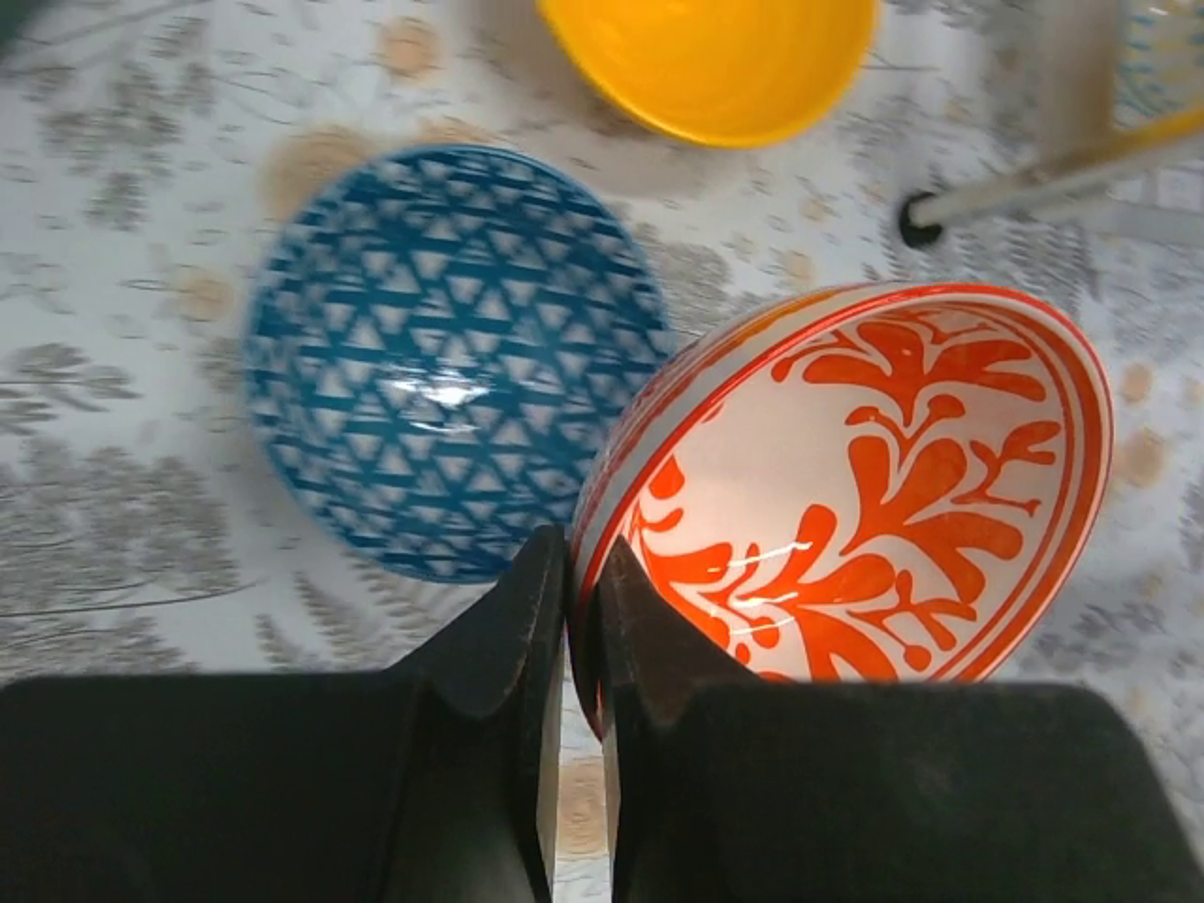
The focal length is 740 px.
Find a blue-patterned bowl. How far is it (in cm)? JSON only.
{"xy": [452, 358], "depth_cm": 23.9}
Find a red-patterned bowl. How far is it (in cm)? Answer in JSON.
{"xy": [866, 508], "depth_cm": 18.2}
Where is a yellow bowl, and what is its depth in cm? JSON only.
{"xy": [715, 57], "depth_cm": 26.2}
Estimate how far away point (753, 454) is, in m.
0.176
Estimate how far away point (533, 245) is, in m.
0.224
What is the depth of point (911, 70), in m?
0.311
